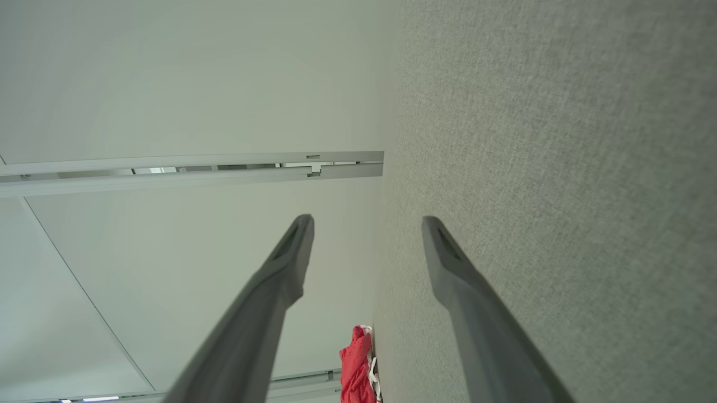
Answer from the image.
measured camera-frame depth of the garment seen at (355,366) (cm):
59
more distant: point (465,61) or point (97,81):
point (97,81)
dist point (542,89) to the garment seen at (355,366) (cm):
63
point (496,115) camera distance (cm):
15
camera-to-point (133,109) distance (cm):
63
